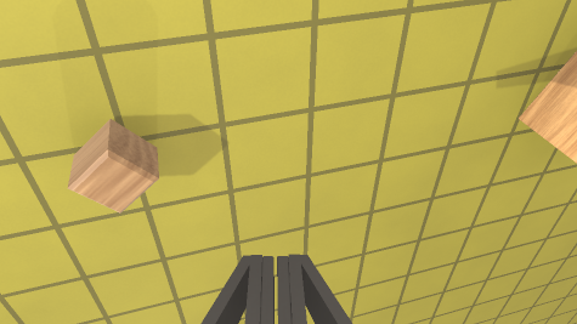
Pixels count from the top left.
Q1. Would you say the cube at (114, 166) sits under 20 centimeters away from the camera? Yes or no?
A1. yes

Q2. Can you estimate how far the spot at (314, 158) is from the cube at (114, 166) in centimeters? No need to be exact.
A2. 8 centimeters

Q3. Work out how far the spot at (179, 219) is from the spot at (541, 29). Report lengths in centimeters. No need to be exact.
A3. 17 centimeters

